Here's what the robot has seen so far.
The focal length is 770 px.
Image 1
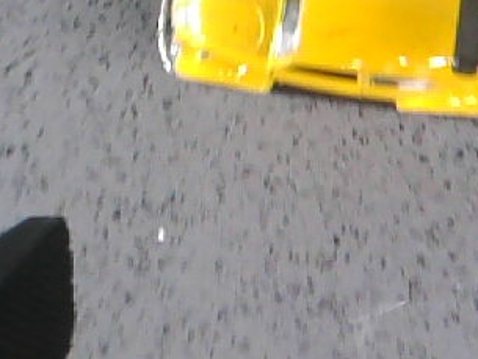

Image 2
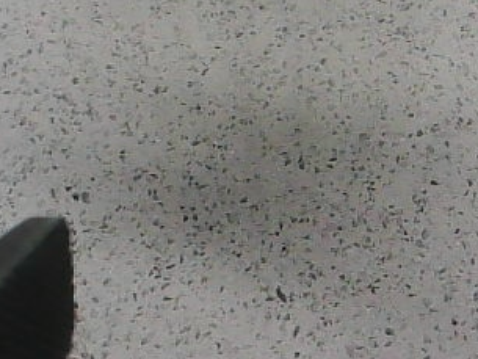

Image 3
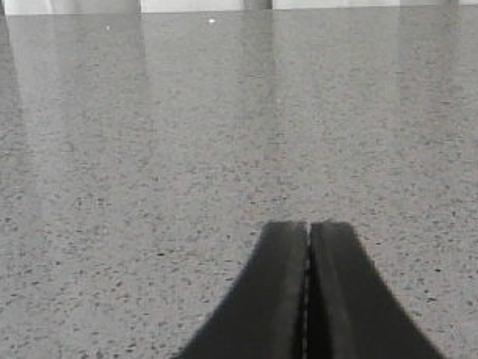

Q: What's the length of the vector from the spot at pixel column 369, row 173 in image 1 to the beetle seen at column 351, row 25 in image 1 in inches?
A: Roughly 2.1 inches in a straight line.
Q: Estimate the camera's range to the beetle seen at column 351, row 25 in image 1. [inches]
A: That's 7.9 inches.
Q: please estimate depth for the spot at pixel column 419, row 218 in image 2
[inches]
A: Estimated at 11.4 inches.
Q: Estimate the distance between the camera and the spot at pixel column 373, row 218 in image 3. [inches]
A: I'd estimate 15.1 inches.
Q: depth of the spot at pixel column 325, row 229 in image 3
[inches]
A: About 4.4 inches.
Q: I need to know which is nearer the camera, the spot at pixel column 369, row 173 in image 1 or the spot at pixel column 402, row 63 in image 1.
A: The spot at pixel column 402, row 63 in image 1 is nearer.
